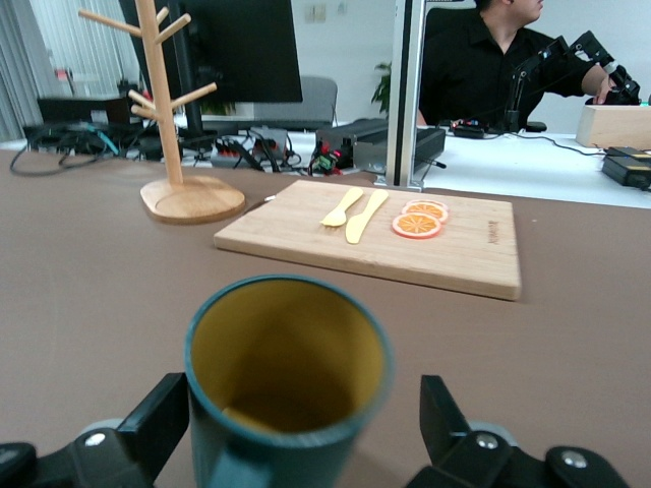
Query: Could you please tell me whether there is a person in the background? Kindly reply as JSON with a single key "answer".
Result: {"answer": "yes"}
Query: Need the closer of the surface at x=174, y=83 and the surface at x=333, y=426 to the camera.
Result: the surface at x=333, y=426
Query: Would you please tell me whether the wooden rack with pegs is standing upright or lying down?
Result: Standing upright
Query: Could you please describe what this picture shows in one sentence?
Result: A blue mug with a yellow interior sits near a robot's gripper at a brown table, with a cutting board holding orange slices and toy-like yellow cutlery, a wooden peg stand, and a person in black working behind among electronics.
